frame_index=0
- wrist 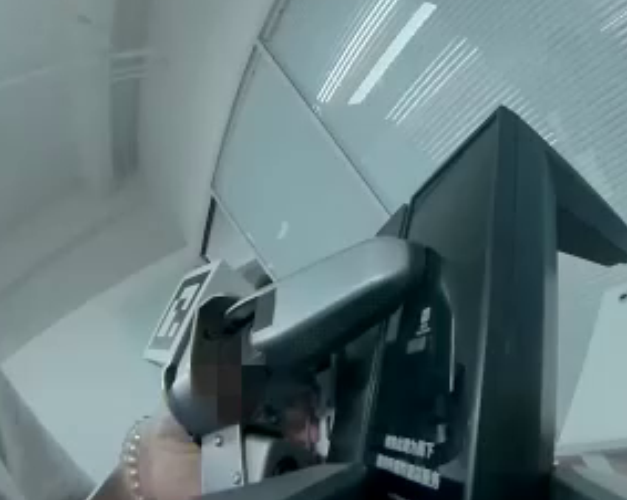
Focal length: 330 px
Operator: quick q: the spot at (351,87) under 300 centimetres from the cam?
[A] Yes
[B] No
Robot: [A]
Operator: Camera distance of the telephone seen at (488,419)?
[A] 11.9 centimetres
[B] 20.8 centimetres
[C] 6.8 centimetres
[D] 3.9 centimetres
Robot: [C]
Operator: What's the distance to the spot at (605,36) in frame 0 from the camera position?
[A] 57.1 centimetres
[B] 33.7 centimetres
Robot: [A]
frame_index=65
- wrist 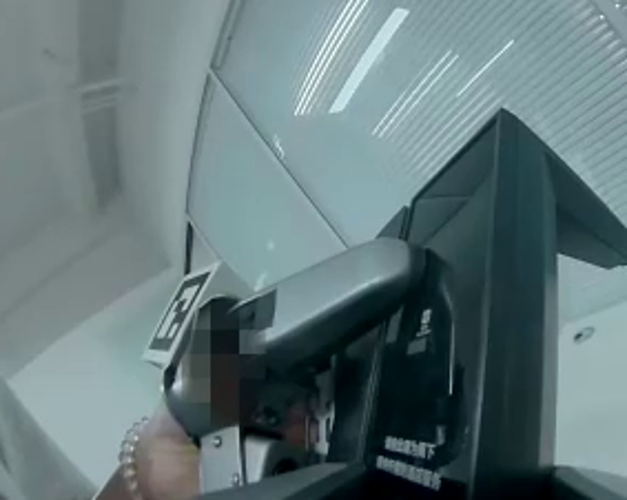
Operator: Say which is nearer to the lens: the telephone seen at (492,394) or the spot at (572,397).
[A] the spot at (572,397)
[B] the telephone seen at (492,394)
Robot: [B]
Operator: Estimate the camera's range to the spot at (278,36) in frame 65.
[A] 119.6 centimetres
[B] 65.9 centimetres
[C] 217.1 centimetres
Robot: [A]
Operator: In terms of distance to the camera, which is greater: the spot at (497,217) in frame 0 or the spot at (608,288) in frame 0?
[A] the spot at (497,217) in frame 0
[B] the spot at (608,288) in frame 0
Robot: [B]
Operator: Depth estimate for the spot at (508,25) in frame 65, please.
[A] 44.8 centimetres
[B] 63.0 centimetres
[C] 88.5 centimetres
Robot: [B]
